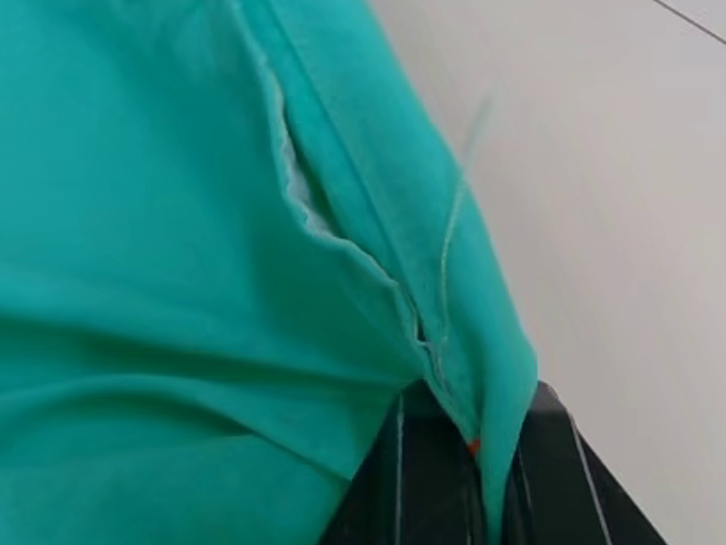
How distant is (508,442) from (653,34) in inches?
9.69

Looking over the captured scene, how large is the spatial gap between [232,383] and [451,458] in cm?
4.8

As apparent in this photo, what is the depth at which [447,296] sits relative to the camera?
7.5 centimetres

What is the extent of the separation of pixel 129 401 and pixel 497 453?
61 mm

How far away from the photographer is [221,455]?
9.9 centimetres

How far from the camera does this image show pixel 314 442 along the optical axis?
98 millimetres

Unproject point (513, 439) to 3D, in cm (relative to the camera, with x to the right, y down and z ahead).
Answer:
(1.5, 1.7, 6.8)

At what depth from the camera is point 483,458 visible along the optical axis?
0.222 feet

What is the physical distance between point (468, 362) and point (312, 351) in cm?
3.4

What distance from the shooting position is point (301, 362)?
0.332 ft

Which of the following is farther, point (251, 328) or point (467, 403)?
point (251, 328)

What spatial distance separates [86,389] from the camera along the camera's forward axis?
106 millimetres

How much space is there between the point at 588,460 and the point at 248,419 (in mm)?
51

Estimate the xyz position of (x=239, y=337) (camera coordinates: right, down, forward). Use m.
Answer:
(-0.018, 0.010, 0.105)

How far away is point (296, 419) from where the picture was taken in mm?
100

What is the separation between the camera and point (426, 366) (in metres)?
0.075

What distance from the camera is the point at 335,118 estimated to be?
0.091m

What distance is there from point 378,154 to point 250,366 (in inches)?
1.49

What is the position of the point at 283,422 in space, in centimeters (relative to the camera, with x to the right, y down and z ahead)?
(-1.1, 2.1, 10.0)
